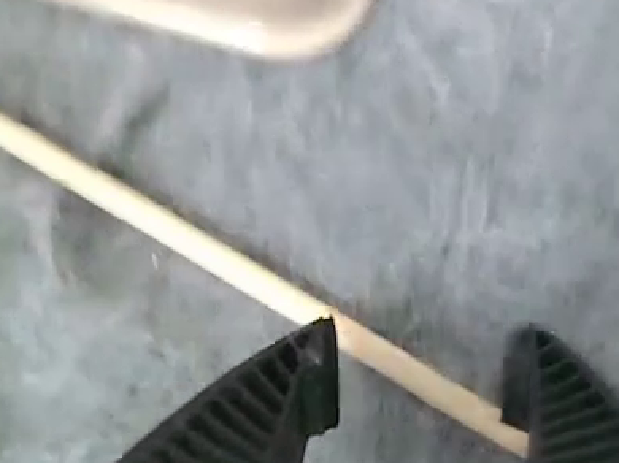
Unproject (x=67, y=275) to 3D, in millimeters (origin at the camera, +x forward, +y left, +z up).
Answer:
(144, 46, -8)

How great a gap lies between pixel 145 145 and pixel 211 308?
35 millimetres

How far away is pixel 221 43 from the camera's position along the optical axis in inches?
5.84

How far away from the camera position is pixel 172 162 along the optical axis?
5.74 inches

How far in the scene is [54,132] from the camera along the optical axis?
0.149m

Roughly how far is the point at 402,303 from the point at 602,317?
0.127 feet

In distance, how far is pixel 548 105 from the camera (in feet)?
0.459

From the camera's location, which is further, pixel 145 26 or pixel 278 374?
pixel 145 26

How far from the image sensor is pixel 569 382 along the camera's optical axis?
10.9 centimetres

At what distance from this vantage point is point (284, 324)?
139 mm

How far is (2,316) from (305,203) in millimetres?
61

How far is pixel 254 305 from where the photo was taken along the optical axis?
0.140 meters

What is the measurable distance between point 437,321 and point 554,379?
0.098ft

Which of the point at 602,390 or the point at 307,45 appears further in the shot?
the point at 307,45

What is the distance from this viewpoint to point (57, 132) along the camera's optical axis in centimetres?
14.9

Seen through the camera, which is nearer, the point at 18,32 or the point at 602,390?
the point at 602,390

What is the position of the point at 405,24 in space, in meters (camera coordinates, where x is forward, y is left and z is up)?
(0.145, -0.020, 0.042)

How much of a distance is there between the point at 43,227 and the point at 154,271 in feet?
0.076

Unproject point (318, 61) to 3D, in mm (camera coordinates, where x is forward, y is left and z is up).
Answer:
(145, -2, 35)

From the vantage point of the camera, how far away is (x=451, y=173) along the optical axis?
0.140m

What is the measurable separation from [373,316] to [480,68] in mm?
54
